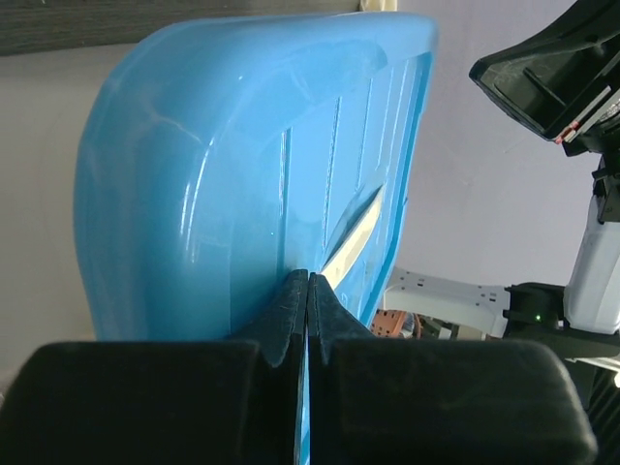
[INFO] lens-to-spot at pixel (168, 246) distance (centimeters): 7
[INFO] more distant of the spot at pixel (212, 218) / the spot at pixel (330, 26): spot at pixel (330, 26)
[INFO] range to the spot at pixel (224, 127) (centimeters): 7
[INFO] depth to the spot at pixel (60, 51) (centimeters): 22
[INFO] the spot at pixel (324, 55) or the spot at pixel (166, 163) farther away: spot at pixel (324, 55)
